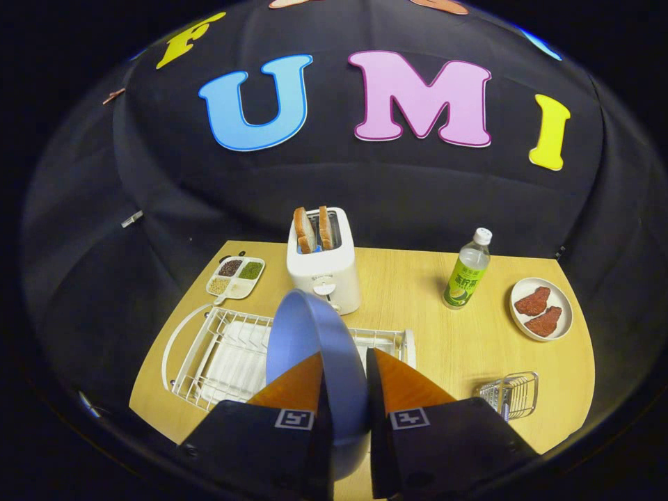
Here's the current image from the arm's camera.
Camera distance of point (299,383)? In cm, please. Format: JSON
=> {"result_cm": 9.4}
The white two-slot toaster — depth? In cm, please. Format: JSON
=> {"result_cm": 36.2}
